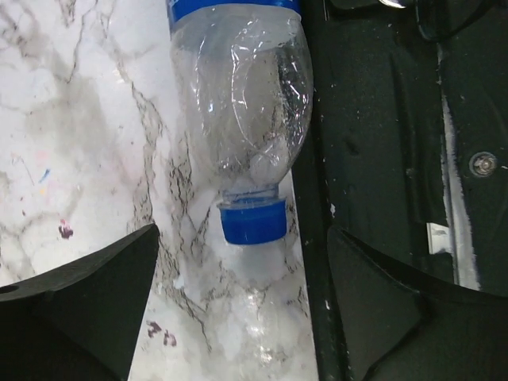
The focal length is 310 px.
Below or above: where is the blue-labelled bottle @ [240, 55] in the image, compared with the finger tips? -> The blue-labelled bottle @ [240, 55] appears above the finger tips in the image.
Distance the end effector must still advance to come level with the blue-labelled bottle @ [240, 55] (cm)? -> 3.6 cm from the fingertips.
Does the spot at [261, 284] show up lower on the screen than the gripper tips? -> Yes.
